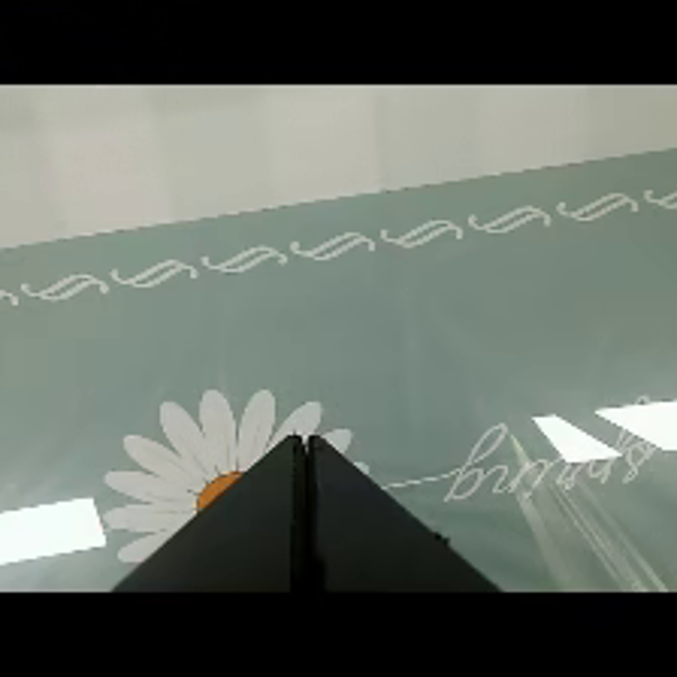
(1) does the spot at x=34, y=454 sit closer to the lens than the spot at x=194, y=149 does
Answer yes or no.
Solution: no
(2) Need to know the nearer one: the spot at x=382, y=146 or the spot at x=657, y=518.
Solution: spot at x=382, y=146
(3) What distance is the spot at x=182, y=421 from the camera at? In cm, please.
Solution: 31.0
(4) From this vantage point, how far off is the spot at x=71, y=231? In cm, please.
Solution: 27.4
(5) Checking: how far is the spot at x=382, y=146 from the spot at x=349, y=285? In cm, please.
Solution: 5.6
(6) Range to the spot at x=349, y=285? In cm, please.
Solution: 29.2
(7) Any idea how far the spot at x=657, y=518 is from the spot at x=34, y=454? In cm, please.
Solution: 29.1
